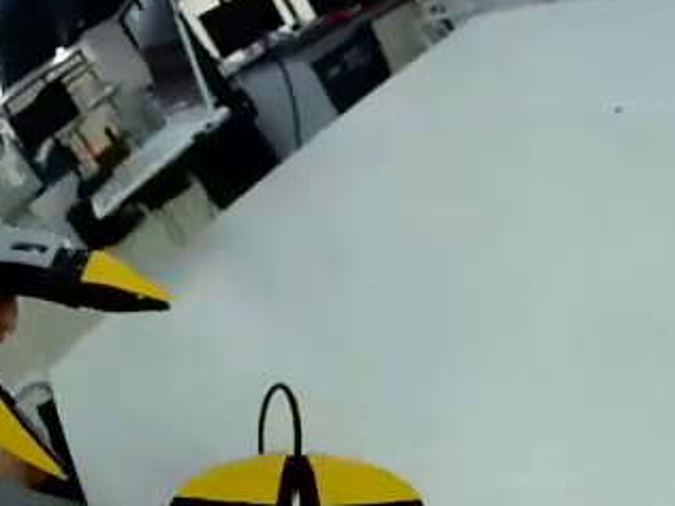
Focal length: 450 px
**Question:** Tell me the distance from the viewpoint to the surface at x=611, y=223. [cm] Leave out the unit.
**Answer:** 29.1

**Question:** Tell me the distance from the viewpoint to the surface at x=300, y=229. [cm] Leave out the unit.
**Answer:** 49.8

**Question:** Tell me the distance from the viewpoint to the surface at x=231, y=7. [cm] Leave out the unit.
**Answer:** 240.7

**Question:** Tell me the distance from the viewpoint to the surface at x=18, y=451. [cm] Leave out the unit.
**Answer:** 14.8

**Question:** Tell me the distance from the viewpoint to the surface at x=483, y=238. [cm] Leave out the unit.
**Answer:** 34.8

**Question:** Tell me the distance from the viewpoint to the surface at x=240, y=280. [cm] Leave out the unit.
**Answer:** 46.5

